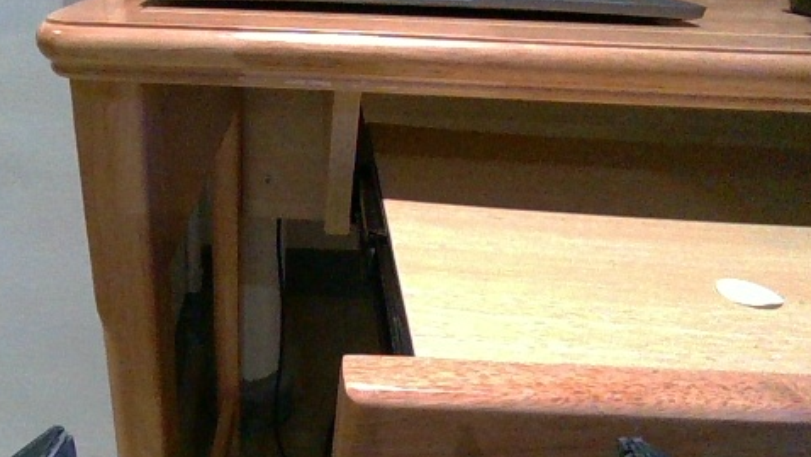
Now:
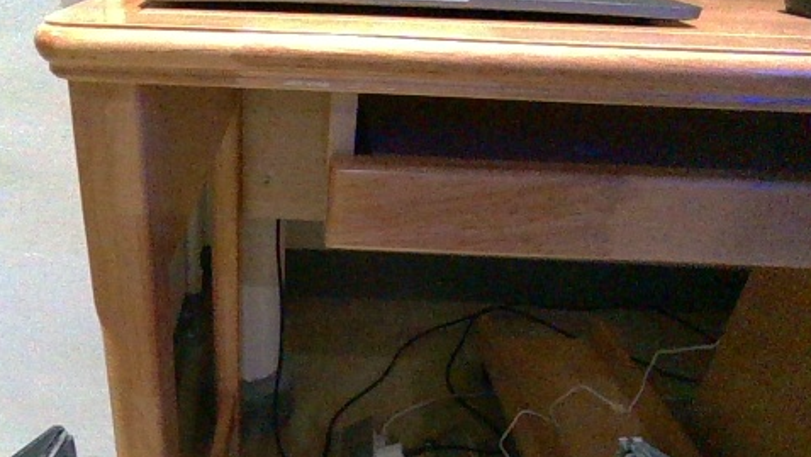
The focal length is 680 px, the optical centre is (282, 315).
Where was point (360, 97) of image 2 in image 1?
[362, 97]
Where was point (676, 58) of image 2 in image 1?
[680, 57]
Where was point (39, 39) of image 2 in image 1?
[41, 38]
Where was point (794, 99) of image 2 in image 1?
[799, 98]
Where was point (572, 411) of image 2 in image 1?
hidden
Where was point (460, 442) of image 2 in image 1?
hidden
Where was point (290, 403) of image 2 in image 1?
[291, 403]
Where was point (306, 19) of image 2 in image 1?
[309, 18]
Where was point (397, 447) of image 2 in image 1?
hidden
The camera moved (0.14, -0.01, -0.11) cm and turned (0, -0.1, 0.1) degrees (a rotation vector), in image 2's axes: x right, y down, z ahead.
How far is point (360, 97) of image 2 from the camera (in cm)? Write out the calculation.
Match in image 1: (362, 97)
Lens distortion: small
Without the rotation = (362, 97) rotated by (0, 0.1, -0.1) degrees = (363, 97)
Shift in x = 363 − 360 = 3 px, too small to triangulate
Estimated depth ≈ 35.7 cm
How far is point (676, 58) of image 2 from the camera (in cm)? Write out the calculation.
Match in image 1: (680, 57)
Lens distortion: small
Without the rotation = (680, 57) rotated by (0, 0.1, -0.1) degrees = (681, 56)
Shift in x = 681 − 676 = 5 px, too small to triangulate
Estimated depth ≈ 29.2 cm
